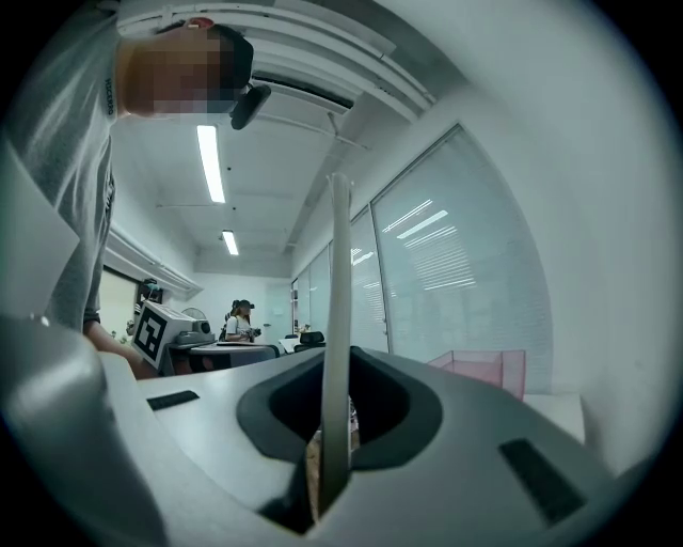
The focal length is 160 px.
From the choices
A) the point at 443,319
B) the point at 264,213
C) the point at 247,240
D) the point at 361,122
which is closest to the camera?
the point at 443,319

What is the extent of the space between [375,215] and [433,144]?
82.0 cm

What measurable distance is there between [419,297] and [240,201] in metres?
3.472

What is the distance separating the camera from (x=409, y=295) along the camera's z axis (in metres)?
1.146

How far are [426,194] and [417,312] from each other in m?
0.858

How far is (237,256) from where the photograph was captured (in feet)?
15.271

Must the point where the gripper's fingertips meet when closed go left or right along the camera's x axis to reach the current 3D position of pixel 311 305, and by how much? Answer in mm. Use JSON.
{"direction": "left", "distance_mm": 608}

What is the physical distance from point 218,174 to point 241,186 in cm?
108.8

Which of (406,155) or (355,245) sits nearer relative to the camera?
(406,155)

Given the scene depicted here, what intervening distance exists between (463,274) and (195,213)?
15.023 feet

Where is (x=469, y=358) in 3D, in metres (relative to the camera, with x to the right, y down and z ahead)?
(0.522, 0.357, 0.510)

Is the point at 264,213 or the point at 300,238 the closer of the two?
the point at 264,213

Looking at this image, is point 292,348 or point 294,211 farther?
point 294,211

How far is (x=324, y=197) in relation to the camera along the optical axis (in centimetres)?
282.8

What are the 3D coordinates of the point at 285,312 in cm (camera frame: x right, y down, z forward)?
(-175.2, 129.0, 480.1)

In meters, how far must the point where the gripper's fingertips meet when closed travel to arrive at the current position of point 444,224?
1.110

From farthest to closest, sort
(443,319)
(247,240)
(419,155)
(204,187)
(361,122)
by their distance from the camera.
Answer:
(247,240) → (204,187) → (361,122) → (419,155) → (443,319)

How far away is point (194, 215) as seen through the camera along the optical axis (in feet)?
9.158

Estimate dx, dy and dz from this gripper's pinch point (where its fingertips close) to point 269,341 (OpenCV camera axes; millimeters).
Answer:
(-2159, 2055, 4281)

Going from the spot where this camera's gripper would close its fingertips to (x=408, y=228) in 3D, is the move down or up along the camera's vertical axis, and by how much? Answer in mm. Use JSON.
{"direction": "up", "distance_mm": 392}

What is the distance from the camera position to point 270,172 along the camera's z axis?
2244 mm

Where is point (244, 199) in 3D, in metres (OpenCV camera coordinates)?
(-1.899, -1.415, 2.740)

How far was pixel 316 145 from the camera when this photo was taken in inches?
73.59

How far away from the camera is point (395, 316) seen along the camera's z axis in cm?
124.2

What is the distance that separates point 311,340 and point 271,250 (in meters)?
3.889

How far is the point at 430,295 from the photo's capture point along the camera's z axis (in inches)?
38.96

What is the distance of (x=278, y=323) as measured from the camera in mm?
4628
